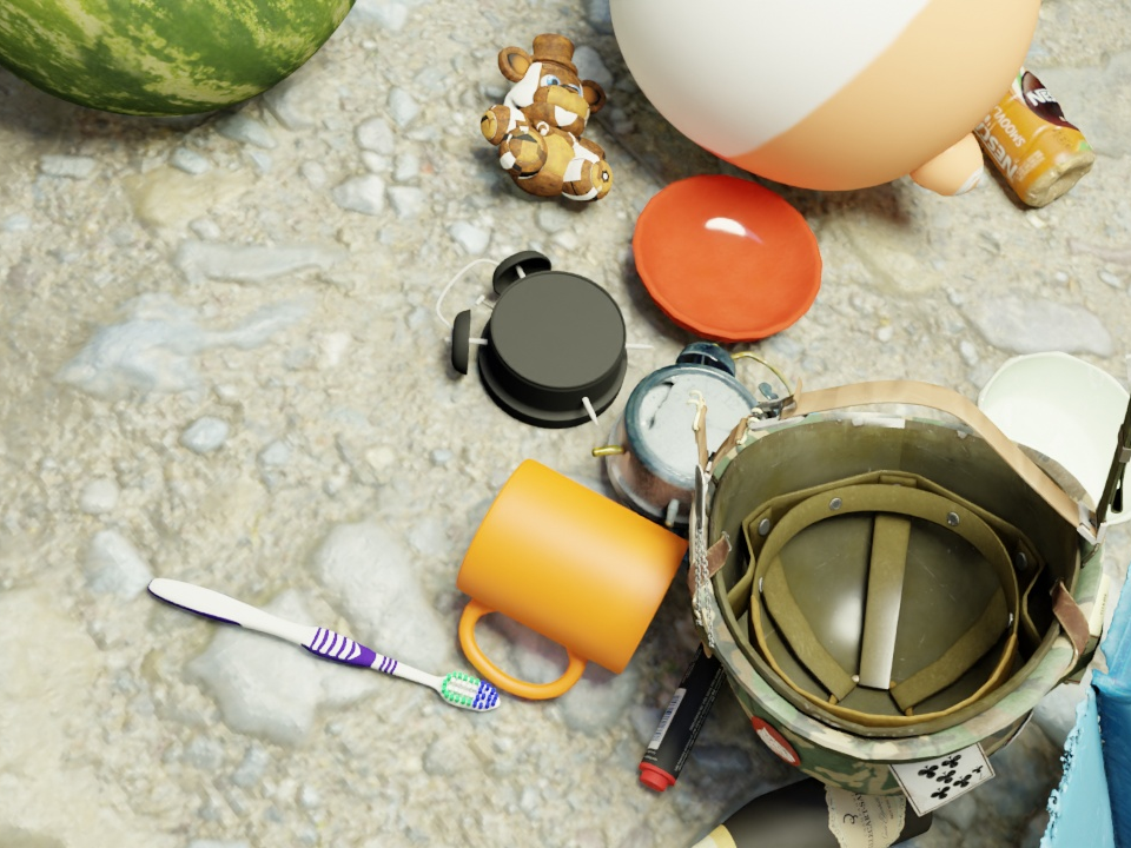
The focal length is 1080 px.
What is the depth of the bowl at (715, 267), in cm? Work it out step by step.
Edges: (633, 259), (822, 259)
Physical size ≈ 12.0 cm
Size in the image = 822 - 633 = 189 px
Depth = focal length × physical size / size in the image = 1080 × 12.0 / 189 = 68.6 cm
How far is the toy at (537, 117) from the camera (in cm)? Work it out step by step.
Edges: (546, 33), (546, 196)
Physical size ≈ 10.5 cm
Size in the image = 196 - 33 = 163 px
Depth = focal length × physical size / size in the image = 1080 × 10.5 / 163 = 69.6 cm
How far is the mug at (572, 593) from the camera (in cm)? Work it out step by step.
Edges: (603, 495), (501, 690)
Physical size ≈ 11.5 cm
Size in the image = √((603 - 501)² + (690 - 495)²) = 220 px
Depth = focal length × physical size / size in the image = 1080 × 11.5 / 220 = 56.5 cm
